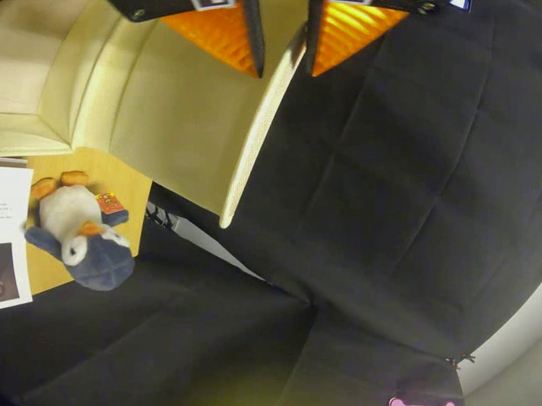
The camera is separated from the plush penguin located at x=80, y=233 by 29 centimeters.
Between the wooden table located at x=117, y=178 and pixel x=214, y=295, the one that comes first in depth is the wooden table located at x=117, y=178.
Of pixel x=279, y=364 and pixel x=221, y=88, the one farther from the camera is pixel x=279, y=364.
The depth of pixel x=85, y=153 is 39 centimeters.
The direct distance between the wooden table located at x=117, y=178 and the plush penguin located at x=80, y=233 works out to 25 centimeters.
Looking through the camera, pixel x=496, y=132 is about 58 centimeters away.
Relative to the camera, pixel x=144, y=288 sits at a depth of 66 centimeters.
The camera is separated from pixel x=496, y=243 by 66 centimeters.
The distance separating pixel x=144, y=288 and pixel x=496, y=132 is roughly 118 centimeters.
